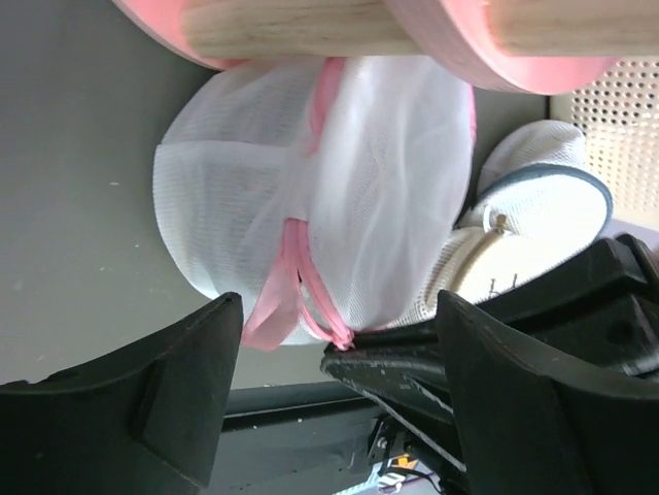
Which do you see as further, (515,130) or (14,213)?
(515,130)

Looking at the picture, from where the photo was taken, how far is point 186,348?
9.8 centimetres

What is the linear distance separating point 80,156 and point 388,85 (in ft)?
0.544

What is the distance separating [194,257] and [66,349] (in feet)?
0.358

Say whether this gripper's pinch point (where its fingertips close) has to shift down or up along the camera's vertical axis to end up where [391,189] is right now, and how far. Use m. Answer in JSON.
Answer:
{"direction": "up", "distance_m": 0.043}

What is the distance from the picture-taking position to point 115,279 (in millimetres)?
243

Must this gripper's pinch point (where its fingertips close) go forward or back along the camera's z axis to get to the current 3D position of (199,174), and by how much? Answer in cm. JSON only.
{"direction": "forward", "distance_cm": 4.4}

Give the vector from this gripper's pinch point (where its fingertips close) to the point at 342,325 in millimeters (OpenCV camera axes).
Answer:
(2, 12, 14)

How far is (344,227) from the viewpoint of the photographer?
0.504 feet

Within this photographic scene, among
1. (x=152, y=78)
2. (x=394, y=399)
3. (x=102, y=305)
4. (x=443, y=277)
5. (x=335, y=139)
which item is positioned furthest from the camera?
(x=443, y=277)

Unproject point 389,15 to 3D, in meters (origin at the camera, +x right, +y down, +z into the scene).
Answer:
(0.014, -0.058, 0.099)

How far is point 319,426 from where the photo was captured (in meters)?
0.422

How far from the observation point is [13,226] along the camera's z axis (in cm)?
20.3

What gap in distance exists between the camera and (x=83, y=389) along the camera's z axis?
6.1cm

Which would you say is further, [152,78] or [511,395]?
[152,78]

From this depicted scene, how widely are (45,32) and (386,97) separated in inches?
6.44

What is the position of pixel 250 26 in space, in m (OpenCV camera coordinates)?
(-0.031, -0.082, 0.148)

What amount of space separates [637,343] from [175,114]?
0.239 meters

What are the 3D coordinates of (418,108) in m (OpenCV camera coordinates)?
(0.034, -0.057, 0.164)

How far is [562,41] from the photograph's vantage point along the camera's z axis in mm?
78

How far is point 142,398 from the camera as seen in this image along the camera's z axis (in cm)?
7.6

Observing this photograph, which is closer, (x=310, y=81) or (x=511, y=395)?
(x=511, y=395)

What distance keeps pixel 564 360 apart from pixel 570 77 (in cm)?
7.5

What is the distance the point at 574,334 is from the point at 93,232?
23.9 centimetres

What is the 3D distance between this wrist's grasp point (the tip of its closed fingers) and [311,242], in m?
0.023

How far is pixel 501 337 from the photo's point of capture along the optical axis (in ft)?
0.317

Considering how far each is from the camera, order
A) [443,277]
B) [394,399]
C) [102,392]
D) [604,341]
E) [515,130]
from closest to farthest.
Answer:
[102,392] < [604,341] < [394,399] < [443,277] < [515,130]
